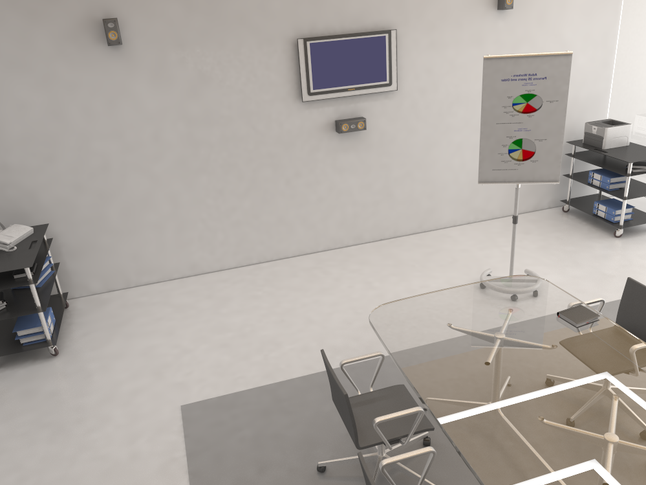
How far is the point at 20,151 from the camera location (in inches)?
202

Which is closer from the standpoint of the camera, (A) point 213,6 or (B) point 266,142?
(A) point 213,6

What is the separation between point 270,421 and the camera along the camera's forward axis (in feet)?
12.8

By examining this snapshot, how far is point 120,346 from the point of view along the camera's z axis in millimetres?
4895

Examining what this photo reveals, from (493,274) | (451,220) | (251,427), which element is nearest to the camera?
(251,427)

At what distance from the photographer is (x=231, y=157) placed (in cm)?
569

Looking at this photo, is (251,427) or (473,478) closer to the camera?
(473,478)

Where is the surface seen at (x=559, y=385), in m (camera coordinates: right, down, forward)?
(1.21, 0.73, 2.94)

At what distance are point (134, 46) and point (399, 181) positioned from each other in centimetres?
300

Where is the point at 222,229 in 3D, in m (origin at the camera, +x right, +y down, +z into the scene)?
(-1.04, -0.13, 5.94)

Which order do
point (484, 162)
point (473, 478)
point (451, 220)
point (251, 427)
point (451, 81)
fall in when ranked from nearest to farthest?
1. point (473, 478)
2. point (251, 427)
3. point (484, 162)
4. point (451, 81)
5. point (451, 220)

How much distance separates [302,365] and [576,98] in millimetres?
4568

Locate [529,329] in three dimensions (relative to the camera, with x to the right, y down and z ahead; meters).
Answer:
(1.24, 0.52, 3.42)

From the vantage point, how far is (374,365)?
173 inches

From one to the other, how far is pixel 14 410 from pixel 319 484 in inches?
94.5

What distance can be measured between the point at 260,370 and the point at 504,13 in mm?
4390

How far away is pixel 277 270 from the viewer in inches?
237

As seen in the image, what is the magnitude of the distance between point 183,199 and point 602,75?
194 inches

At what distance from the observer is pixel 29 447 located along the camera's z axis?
384cm

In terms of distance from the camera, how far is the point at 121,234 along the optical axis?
18.6 feet

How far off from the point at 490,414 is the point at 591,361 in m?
0.74

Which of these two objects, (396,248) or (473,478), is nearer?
(473,478)

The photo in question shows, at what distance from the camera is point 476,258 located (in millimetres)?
5949
